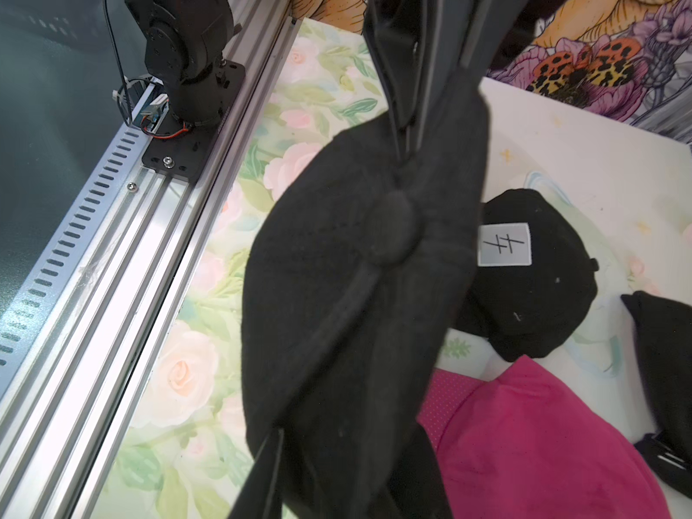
Which object has the greater depth, the surface at [512, 155] or the surface at [455, 413]? The surface at [512, 155].
Is the gap between the camera and the surface at [481, 421] smaller than 40 centimetres? (yes/no) Yes.
Between the surface at [632, 115] and the surface at [23, 154], which is at greater depth? The surface at [632, 115].
depth of the surface at [532, 56] ~55 centimetres.
Depth estimate for the surface at [262, 81], please. ~43 centimetres.
